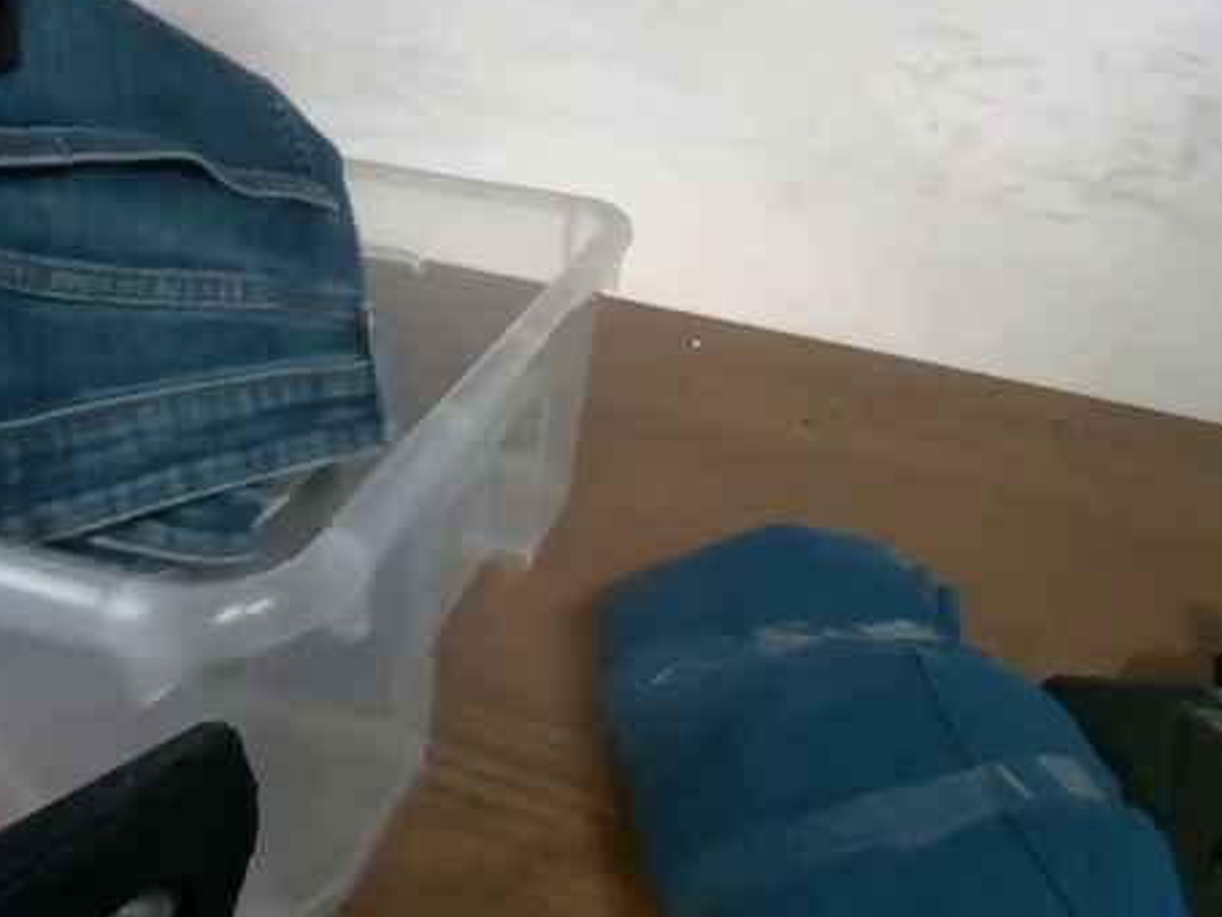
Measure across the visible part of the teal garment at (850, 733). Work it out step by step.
Actual size ≈ 13.8 cm
Endpoints: (609, 733), (1080, 733)
Size in pixels = 1080 - 609 = 471 px
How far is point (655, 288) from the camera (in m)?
0.637
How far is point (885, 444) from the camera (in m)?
0.515
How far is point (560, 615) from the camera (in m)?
0.364
